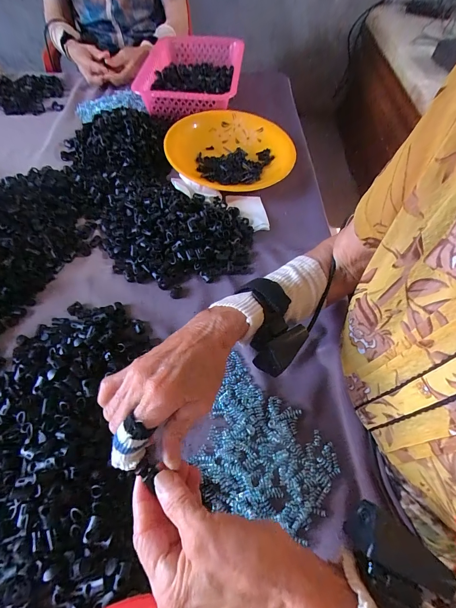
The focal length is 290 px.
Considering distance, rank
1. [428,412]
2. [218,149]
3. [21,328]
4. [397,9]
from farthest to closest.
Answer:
[397,9] > [218,149] > [21,328] > [428,412]

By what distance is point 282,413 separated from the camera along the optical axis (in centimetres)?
34.1

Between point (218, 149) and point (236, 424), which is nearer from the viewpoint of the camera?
point (236, 424)

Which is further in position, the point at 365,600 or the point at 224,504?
the point at 224,504

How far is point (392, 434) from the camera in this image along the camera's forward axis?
265 mm

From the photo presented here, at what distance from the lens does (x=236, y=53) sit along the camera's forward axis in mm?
743

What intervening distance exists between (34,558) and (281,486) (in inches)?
9.12

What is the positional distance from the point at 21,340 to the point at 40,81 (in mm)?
738

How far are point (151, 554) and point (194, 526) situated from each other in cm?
3.8

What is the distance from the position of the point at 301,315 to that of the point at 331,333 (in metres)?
0.080

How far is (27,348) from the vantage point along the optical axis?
14.47 inches

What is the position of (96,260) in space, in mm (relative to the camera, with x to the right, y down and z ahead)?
(-206, -68, 460)

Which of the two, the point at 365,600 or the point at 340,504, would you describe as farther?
the point at 340,504

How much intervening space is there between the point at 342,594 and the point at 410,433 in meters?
0.127

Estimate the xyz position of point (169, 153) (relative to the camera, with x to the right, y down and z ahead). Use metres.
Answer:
(-0.108, -0.280, 0.545)

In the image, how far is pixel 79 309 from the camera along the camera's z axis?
0.410 m

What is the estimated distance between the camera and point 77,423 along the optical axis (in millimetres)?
307

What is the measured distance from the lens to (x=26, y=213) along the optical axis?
458mm

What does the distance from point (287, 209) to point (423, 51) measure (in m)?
1.049

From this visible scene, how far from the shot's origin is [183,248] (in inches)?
17.45

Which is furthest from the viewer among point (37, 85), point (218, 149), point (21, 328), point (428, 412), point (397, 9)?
point (397, 9)

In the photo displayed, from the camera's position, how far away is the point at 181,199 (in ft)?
1.569

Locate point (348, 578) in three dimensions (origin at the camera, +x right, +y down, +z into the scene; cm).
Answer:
(8.0, 18.2, 19.5)
